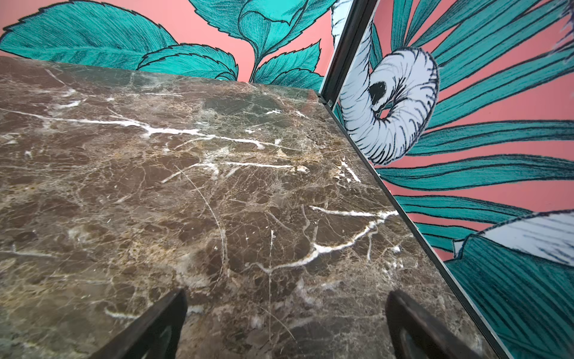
> Which is more close to camera, point (109, 121) or point (208, 197)?
point (208, 197)
> Which is more close to camera, point (388, 216) or point (62, 262)?
point (62, 262)
> Which is more close to camera, point (252, 193) or point (351, 68)?
point (252, 193)
> Measure how far point (208, 197) and point (109, 121) are from each other. Roughly is fine.
16 cm
> Need depth of point (146, 94) from the camera. Roughly is fine.
28 cm
> distance point (351, 68) and point (62, 262)
Roughly is fine.
50 cm
